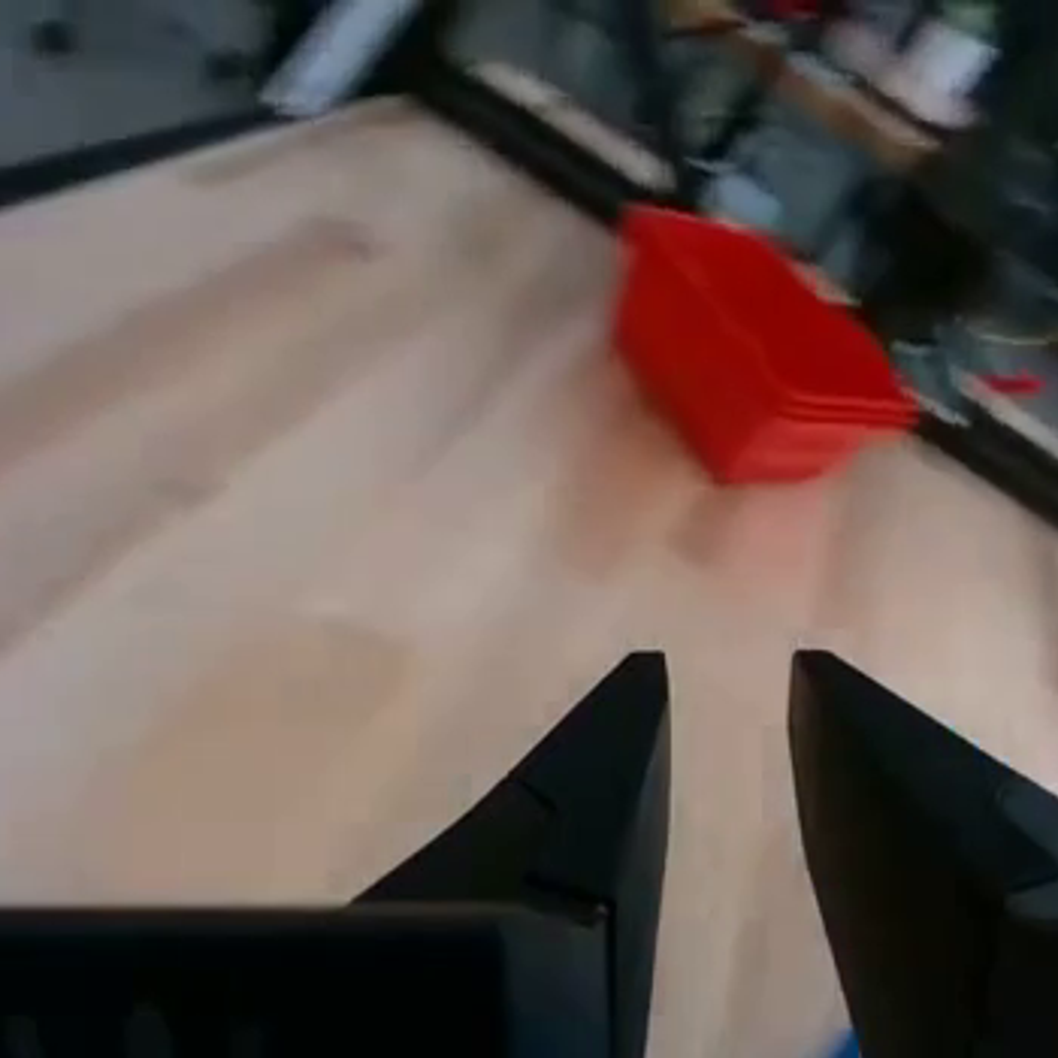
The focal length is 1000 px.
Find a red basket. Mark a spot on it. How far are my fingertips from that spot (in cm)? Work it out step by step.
Where the fingertips would meet: pixel (754, 715), depth ≈ 10.9 cm
Red basket: pixel (757, 361), depth ≈ 47.8 cm
Ahead = object depth - fingertip depth = 47.8 - 10.9 = 36.9 cm
Right of the fingertips ≈ 3.7 cm
Down from the fingertips ≈ -10.7 cm
Distance = sqrt(ahead^2 + right^2 + down^2) = sqrt(36.9^2 + 3.7^2 + (-10.7)^2) = 38.6 cm
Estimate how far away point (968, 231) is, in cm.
60.6
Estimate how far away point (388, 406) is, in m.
0.41
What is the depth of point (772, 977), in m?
0.31
